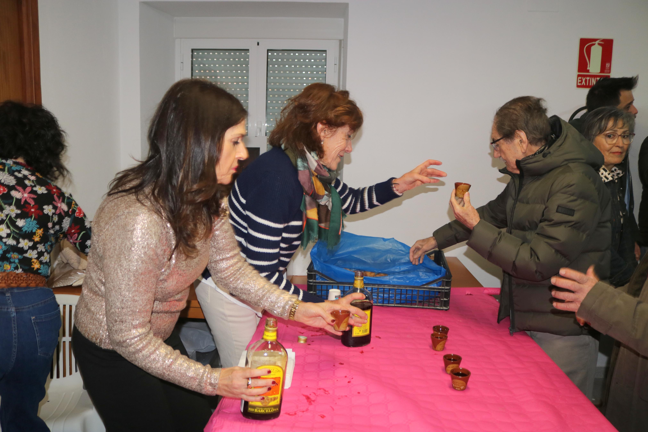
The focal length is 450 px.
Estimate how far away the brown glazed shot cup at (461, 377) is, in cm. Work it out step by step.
Endpoints: (459, 367), (459, 390)
True size ≈ 6.5 cm
Size in the image = 390 − 367 = 23 px
Distance from the camera = focal length × true size / size in the image = 450 × 6.5 / 23 = 127.2 cm
